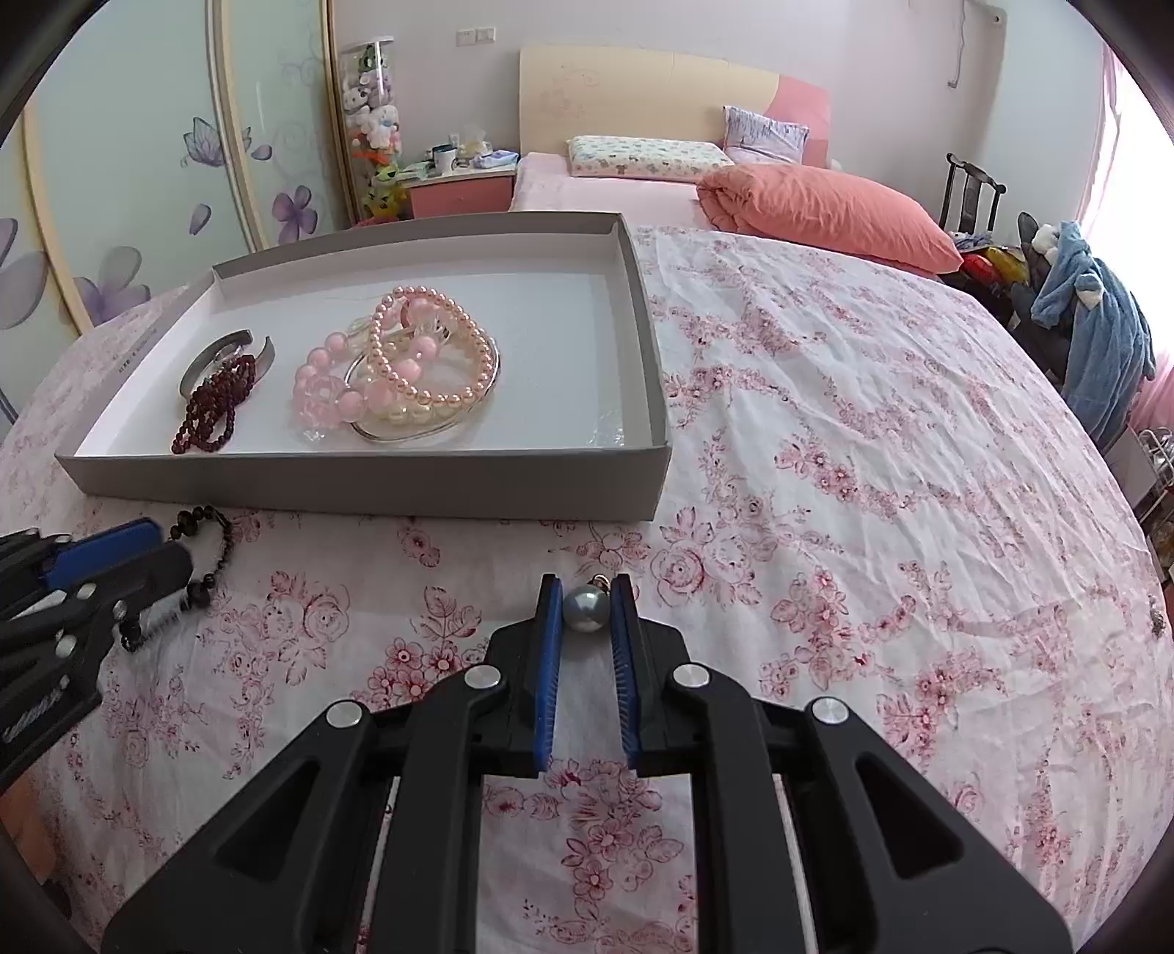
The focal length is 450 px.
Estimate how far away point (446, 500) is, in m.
0.13
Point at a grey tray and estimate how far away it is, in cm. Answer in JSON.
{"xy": [365, 479], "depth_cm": 12.3}
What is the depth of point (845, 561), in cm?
13.6
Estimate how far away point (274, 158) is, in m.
1.04
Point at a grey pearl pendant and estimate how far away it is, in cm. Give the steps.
Position in the image: (583, 608)
Endpoints: (586, 583), (586, 632)
Span in pixels = 632 - 583 = 49 px
Physical span ≈ 1.3 cm
Depth = focal length * physical span / span in pixels = 450 * 1.3 / 49 = 11.9 cm
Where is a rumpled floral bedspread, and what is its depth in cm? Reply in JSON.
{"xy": [879, 442], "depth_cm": 17.4}
